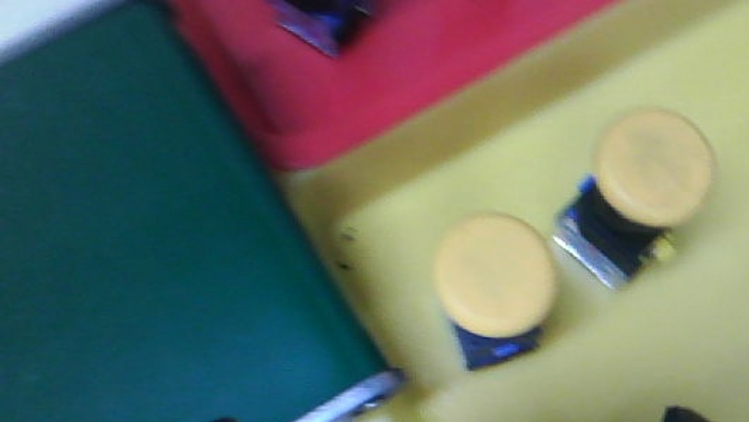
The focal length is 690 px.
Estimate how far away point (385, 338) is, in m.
0.277
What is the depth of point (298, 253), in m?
0.218
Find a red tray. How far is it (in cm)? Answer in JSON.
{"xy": [308, 106], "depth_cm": 30.2}
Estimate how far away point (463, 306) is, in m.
0.204
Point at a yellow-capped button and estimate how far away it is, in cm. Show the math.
Location: (497, 282)
Opposite edges: (495, 213), (495, 338)
Size in the image = 338 − 213 = 125 px
Actual size ≈ 3.8 cm
Distance from the camera = focal length × actual size / size in the image = 690 × 3.8 / 125 = 21.0 cm
